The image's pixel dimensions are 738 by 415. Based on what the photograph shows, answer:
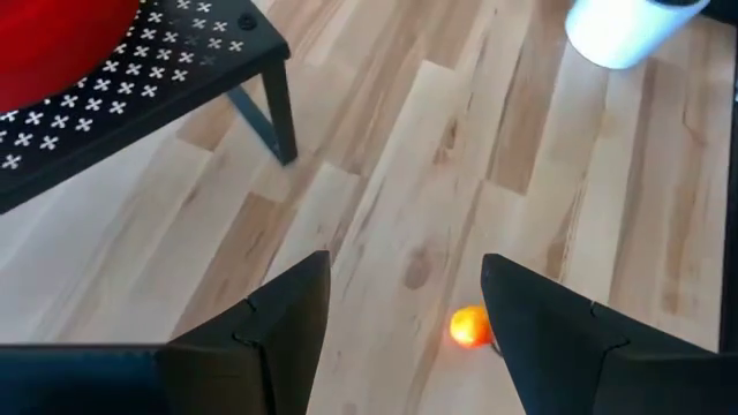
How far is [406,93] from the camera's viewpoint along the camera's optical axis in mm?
357

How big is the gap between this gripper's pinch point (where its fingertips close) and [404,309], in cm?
19.2

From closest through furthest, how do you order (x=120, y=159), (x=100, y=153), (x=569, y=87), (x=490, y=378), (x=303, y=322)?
(x=303, y=322)
(x=100, y=153)
(x=490, y=378)
(x=120, y=159)
(x=569, y=87)

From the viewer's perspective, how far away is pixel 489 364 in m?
0.284

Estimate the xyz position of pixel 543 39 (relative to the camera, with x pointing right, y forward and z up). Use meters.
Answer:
(0.185, 0.397, 0.183)

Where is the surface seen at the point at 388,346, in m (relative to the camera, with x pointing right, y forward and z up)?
(0.012, 0.281, -0.103)

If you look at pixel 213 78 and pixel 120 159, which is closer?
pixel 213 78

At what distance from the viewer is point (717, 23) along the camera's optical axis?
1.420 ft

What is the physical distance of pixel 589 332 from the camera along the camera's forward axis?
0.062 meters

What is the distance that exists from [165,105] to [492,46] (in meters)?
0.330

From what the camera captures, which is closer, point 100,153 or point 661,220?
point 100,153

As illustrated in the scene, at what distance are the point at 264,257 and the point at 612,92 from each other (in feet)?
1.251

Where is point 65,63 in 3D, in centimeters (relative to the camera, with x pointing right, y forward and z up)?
(-13.0, 15.7, 6.2)

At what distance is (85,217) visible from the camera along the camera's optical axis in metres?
0.290

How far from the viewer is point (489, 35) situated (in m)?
0.392

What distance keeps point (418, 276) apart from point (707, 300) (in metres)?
0.255

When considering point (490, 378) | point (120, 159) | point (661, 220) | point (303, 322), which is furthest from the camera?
point (661, 220)

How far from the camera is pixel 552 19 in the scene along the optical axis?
1.340 ft

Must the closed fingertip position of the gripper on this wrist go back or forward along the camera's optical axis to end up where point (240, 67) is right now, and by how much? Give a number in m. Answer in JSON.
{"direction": "forward", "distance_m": 0.081}

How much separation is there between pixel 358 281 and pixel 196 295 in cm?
12.2

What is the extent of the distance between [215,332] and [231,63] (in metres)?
0.166

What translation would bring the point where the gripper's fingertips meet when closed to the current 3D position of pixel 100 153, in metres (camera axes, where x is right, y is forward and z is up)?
(-0.136, 0.063, 0.045)

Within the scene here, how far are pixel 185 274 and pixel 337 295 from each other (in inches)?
4.61

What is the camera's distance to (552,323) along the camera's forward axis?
7.1cm

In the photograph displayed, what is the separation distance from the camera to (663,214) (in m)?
0.343

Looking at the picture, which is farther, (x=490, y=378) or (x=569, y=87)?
(x=569, y=87)

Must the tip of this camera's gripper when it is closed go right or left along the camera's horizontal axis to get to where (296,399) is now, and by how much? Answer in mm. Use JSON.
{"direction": "left", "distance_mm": 26}
